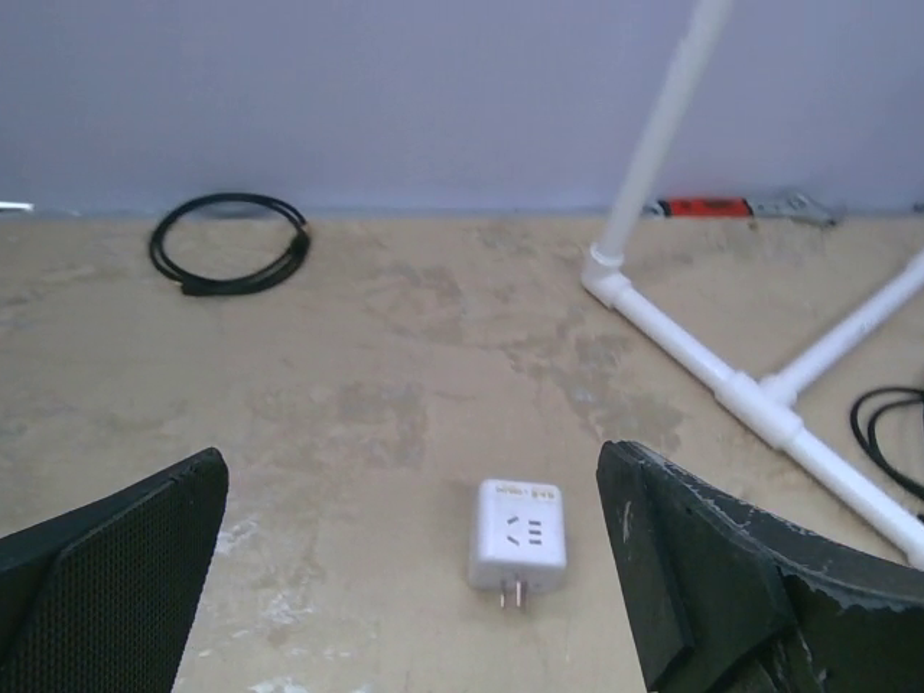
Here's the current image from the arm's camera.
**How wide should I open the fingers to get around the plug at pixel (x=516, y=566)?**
0.059 m.

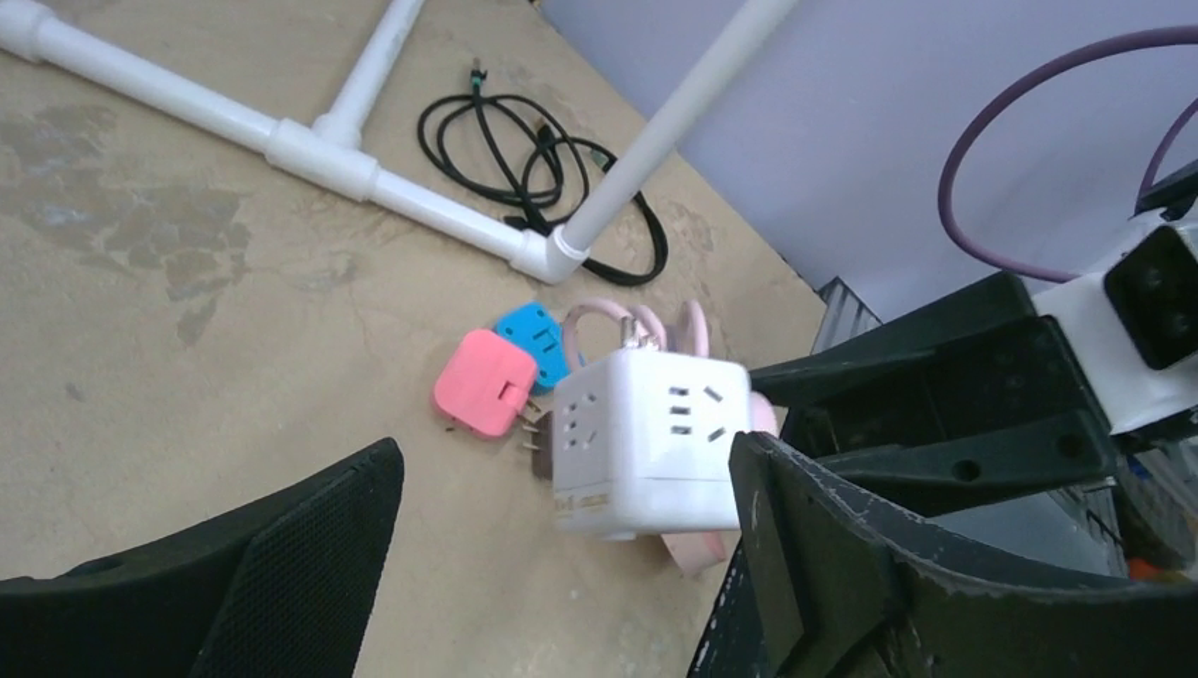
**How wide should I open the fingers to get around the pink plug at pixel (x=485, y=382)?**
0.058 m.

